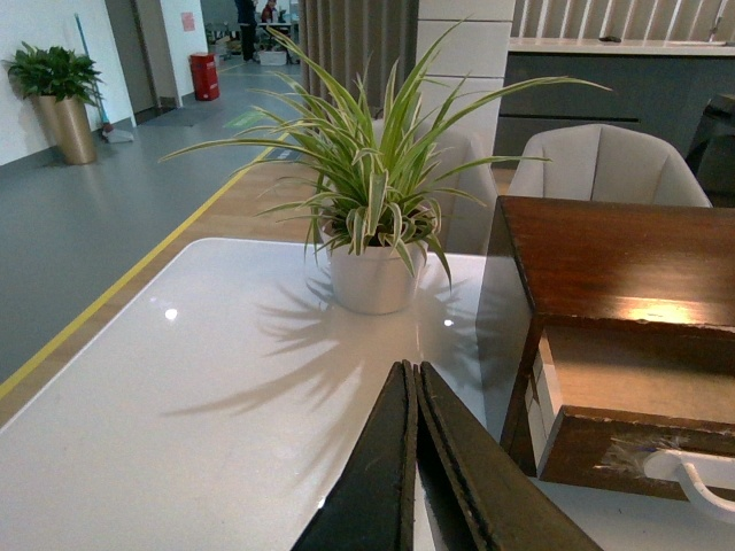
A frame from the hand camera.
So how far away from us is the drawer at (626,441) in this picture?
It's roughly 308mm from the lens.
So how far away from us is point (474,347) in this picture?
It's roughly 662mm from the lens.
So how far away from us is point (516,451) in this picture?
It's roughly 446mm from the lens.
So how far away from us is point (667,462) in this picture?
It's roughly 307mm from the lens.
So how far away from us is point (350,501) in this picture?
It's roughly 62mm from the lens.
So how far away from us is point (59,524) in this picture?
It's roughly 433mm from the lens.
